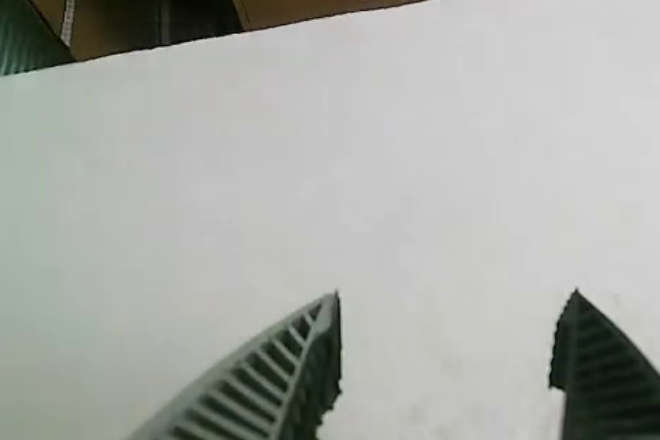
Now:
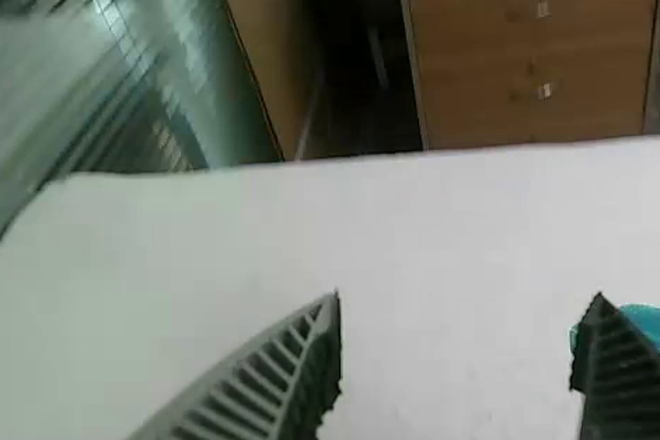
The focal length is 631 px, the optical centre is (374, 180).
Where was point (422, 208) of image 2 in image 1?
[206, 131]
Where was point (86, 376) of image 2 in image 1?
out of view
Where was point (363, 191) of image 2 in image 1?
[117, 115]
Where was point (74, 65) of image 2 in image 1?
out of view
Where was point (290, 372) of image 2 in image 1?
on the gripper
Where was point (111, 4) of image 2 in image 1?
out of view
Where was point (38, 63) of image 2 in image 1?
out of view
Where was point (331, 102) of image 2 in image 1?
out of view
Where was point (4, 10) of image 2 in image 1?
out of view
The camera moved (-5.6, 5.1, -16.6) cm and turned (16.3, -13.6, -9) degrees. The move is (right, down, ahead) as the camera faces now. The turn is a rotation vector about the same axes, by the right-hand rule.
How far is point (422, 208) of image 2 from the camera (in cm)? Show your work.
Same point in image 1: (206, 131)
Lens distortion: small
Corrected for the turn = (206, 131) rotated by (-16.3, 13.6, 9) degrees = (354, 297)
Shift in y = 297 - 208 = 89 px
Pixels from centre = 297 - 180 = 117 px
Depth = (focal length * move down - pixels from centre * move ahead) / shift = (631 * 5.1 - 117 * (-16.6)) / 89 = (3218.1 - (-1942.2)) / 89 = 5160.3 / 89 = 58.0 cm
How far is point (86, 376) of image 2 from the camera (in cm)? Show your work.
Same point in image 1: out of view, so can't triangulate
Estimated depth ≈ 48.7 cm
